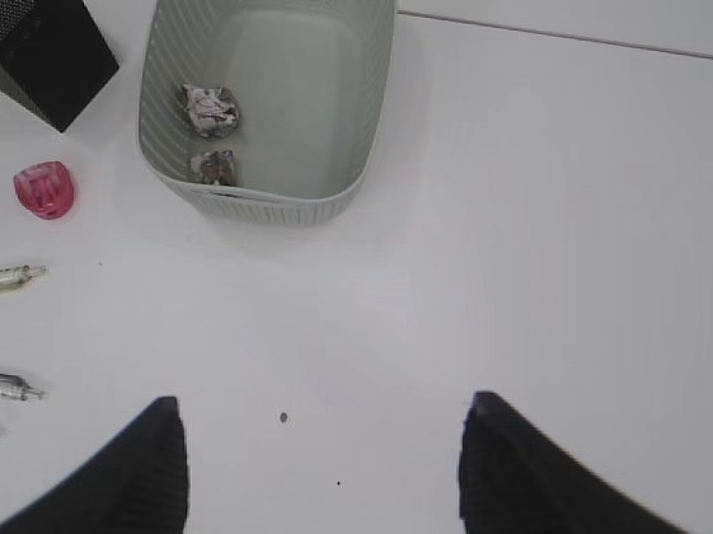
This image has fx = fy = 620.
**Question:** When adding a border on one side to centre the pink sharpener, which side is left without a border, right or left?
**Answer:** right

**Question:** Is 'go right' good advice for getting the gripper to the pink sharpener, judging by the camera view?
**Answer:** no

